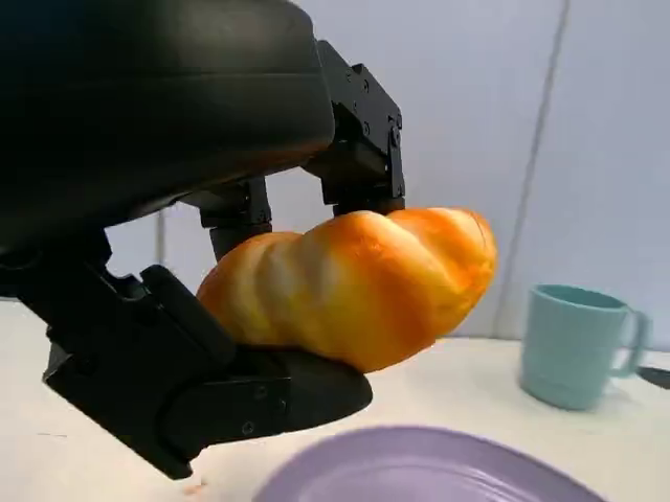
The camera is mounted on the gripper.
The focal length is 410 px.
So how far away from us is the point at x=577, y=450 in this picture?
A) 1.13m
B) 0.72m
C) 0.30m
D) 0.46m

C

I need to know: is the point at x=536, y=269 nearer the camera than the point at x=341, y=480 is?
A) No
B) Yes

A

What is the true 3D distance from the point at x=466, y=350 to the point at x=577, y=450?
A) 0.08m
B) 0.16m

B

